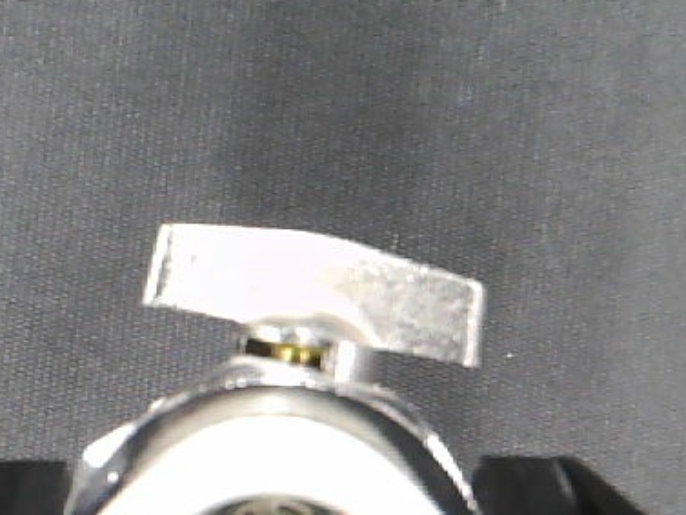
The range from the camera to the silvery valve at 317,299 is 4.5 in.
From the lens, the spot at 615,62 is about 10.9 in away.
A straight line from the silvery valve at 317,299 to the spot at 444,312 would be 0.8 in long.
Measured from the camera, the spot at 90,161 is 10.2 in away.
